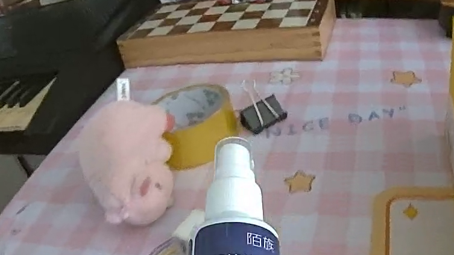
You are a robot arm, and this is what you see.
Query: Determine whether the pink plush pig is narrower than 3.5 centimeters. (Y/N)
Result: N
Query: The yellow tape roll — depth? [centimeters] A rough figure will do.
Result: 40
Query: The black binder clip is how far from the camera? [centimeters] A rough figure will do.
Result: 44
